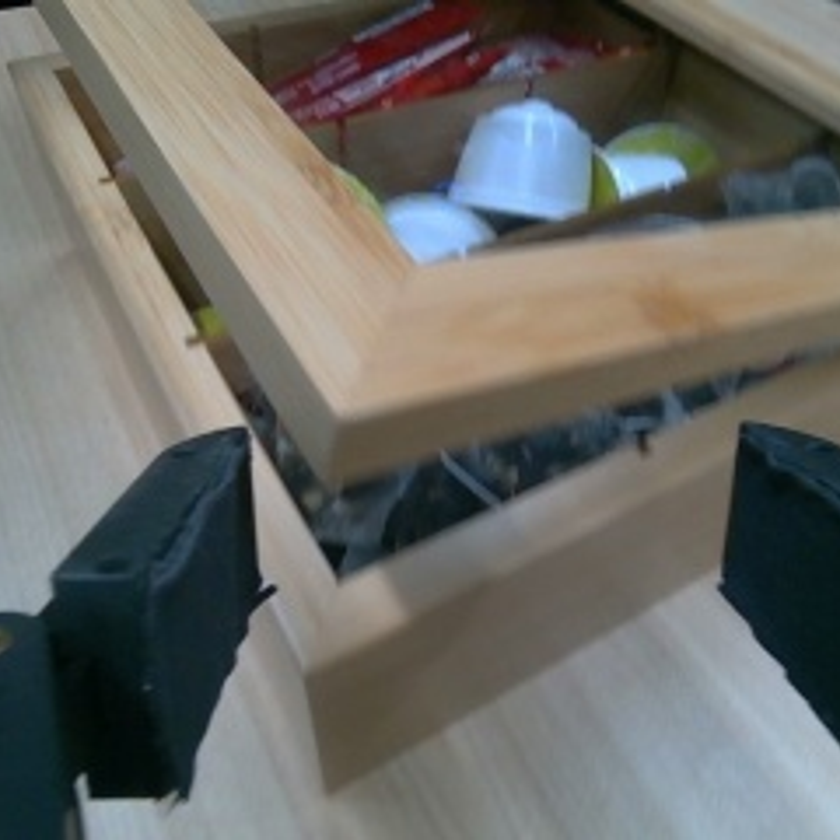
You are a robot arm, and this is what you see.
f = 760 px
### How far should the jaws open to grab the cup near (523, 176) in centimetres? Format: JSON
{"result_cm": 3.9}

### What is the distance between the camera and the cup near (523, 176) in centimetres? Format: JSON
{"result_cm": 23.0}

